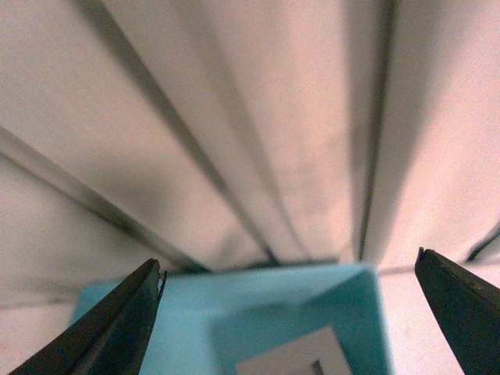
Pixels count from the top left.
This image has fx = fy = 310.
Please estimate the fingertips' distance from the blue box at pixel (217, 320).
Answer: approx 30.7 centimeters
